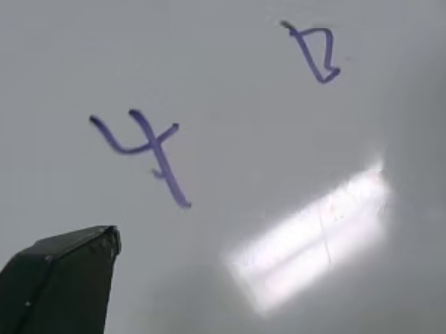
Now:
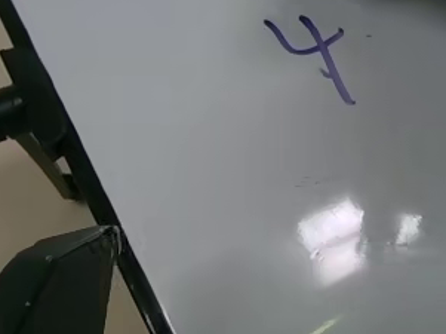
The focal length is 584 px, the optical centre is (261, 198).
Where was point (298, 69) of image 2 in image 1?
[130, 169]
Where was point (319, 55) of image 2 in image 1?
[153, 152]
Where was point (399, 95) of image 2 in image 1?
[241, 191]
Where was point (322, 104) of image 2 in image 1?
[156, 207]
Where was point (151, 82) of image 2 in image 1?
out of view
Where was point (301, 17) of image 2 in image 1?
[134, 110]
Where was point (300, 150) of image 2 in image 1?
[131, 262]
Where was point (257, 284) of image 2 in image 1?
out of view
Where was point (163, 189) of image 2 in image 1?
out of view
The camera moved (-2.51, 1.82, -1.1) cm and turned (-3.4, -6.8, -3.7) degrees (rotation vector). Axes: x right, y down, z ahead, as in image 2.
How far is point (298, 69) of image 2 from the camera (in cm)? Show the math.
Match in image 1: (130, 169)
Lens distortion: small
With the camera's turn undone = (130, 169) rotated by (3.4, 6.8, 3.7) degrees = (204, 129)
Parallax in x = 204 − 298 = -94 px
Pixels from centre = 204 − 261 = -57 px
Depth = (focal length × move right − pixels from centre × move ahead) / parallax = (584 × (-2.51) − (-57) × (-1.1)) / (-94) = (-1465.84 − 62.7) / (-94) = -1528.54 / (-94) = 16.3 cm
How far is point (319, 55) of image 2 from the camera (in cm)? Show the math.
Match in image 1: (153, 152)
Lens distortion: small
With the camera's turn undone = (153, 152) rotated by (3.4, 6.8, 3.7) degrees = (227, 113)
Parallax in x = 227 − 319 = -92 px
Pixels from centre = 227 − 261 = -34 px
Depth = (focal length × move right − pixels from centre × move ahead) / parallax = (584 × (-2.51) − (-34) × (-1.1)) / (-92) = (-1465.84 − 37.4) / (-92) = -1503.24 / (-92) = 16.3 cm
